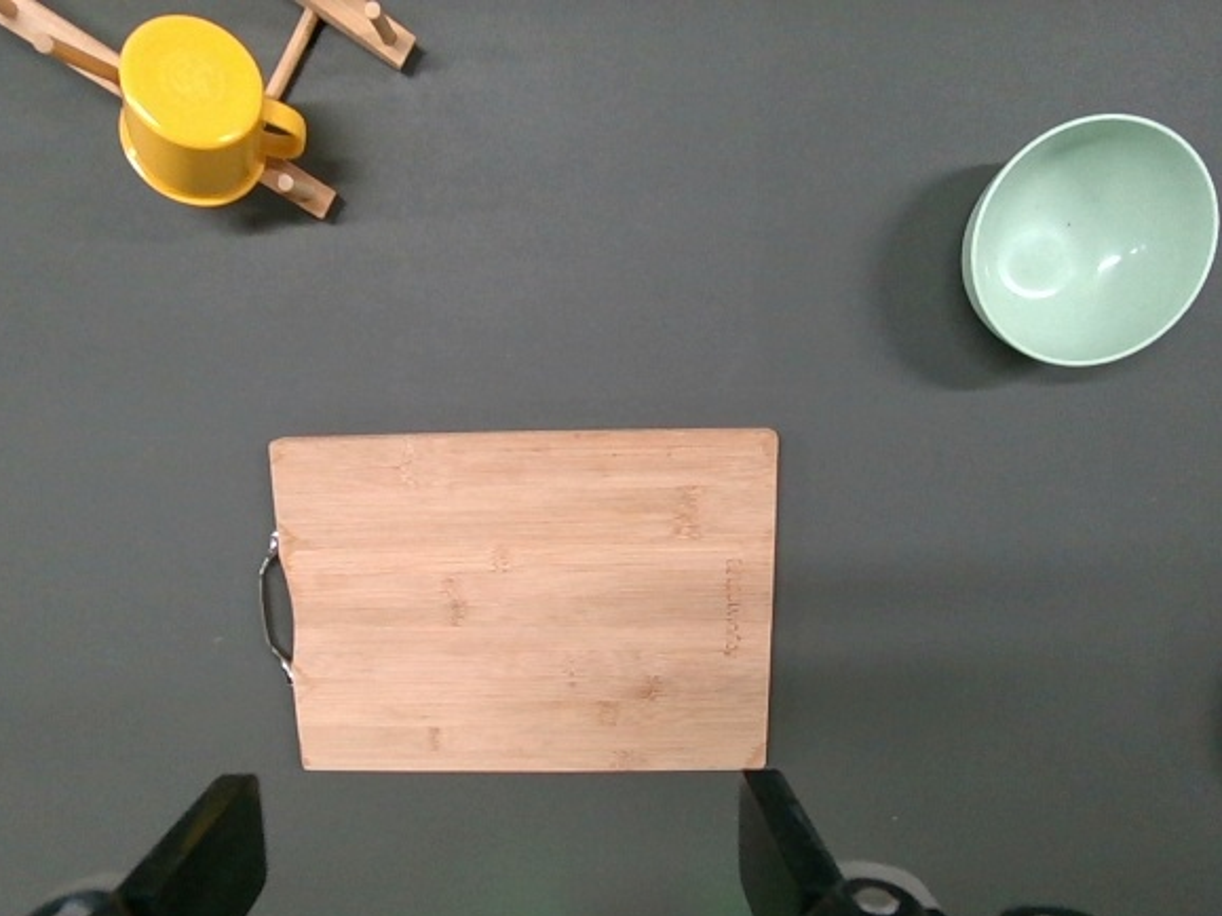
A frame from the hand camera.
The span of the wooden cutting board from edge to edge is 326 mm.
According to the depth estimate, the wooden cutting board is 555 mm from the camera.
